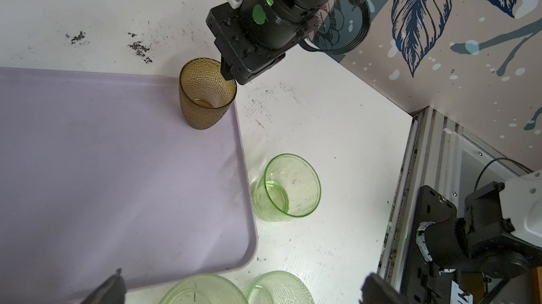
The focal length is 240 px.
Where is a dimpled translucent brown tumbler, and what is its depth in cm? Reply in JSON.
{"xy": [207, 93], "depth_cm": 37.0}
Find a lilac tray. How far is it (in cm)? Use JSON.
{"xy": [61, 177], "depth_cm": 28.9}
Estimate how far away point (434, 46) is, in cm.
47.0
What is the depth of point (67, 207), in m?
0.278
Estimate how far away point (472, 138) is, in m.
0.547
